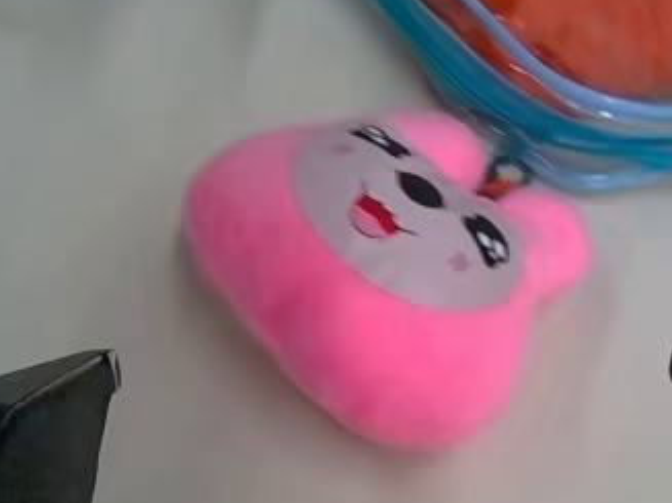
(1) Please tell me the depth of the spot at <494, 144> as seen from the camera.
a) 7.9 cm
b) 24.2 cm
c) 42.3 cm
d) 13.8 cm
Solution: b)
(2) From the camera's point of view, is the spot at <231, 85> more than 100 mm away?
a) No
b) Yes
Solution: b)
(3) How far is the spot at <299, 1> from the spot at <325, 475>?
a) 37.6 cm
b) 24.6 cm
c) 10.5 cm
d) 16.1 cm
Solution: d)
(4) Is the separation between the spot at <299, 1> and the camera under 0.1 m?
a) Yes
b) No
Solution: b)
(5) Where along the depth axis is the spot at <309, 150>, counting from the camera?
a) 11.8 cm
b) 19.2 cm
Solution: b)
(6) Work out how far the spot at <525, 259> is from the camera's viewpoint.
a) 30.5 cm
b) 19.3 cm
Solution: b)
